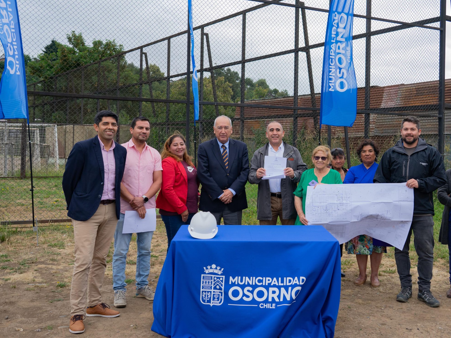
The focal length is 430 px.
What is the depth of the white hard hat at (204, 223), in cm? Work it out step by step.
Edges: (187, 227), (217, 227)
Real size: about 24.2 cm
Size in the image = 217 - 187 = 30 px
Distance from the camera = focal length * real size / size in the image = 430 * 24.2 / 30 = 346.9 cm
